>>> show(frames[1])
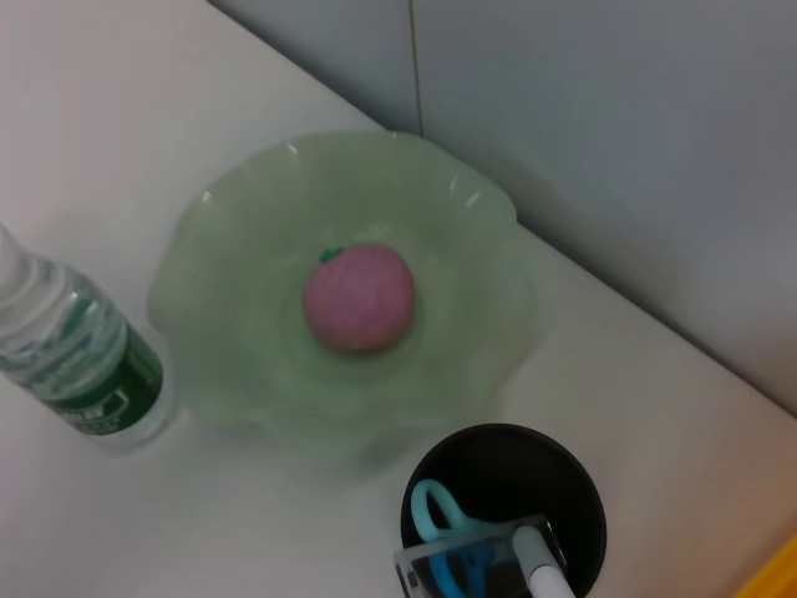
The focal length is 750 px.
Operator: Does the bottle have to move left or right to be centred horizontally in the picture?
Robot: right
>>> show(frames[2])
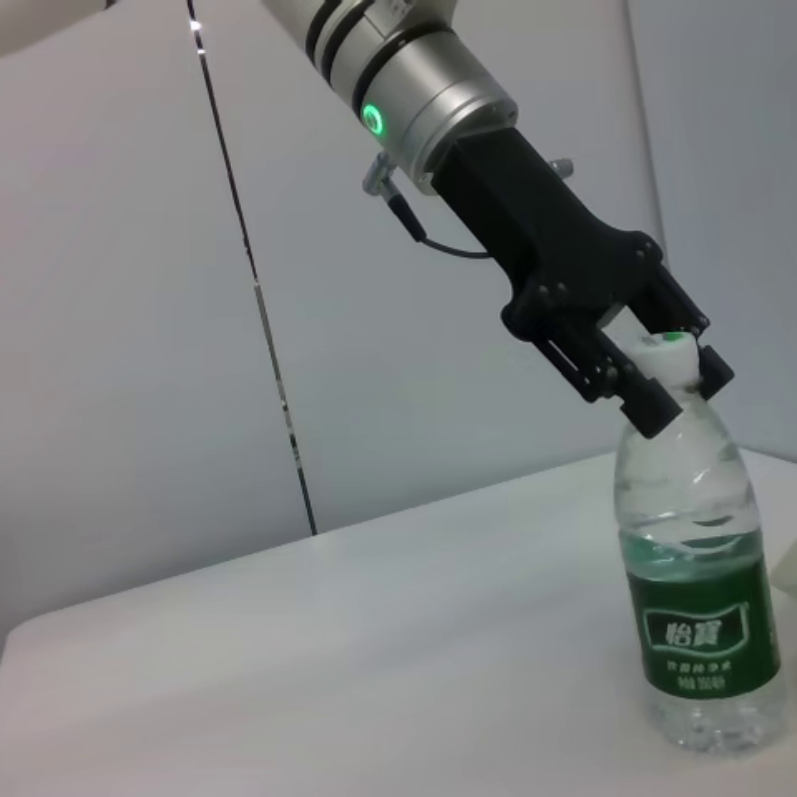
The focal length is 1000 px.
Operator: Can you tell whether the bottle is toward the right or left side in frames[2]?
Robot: right
